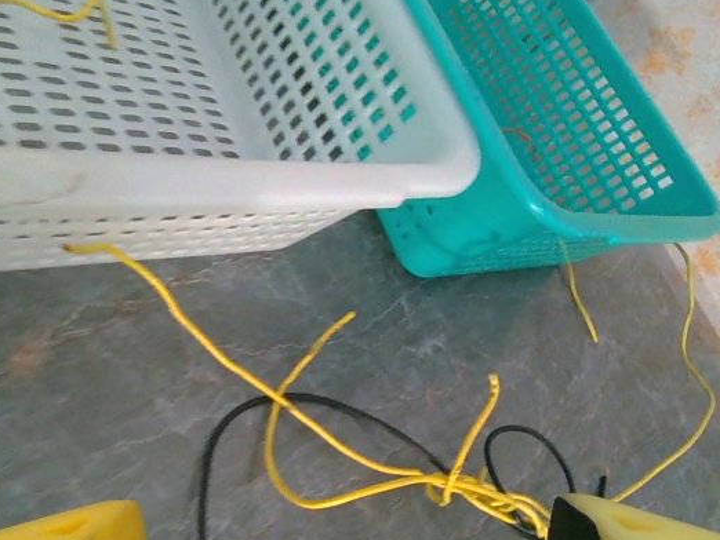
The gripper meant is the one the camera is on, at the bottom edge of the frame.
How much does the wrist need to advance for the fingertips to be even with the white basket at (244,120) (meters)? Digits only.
0.252

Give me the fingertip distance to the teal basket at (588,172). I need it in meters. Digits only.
0.418

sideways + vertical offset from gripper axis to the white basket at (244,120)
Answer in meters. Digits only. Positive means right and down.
-0.057, -0.043

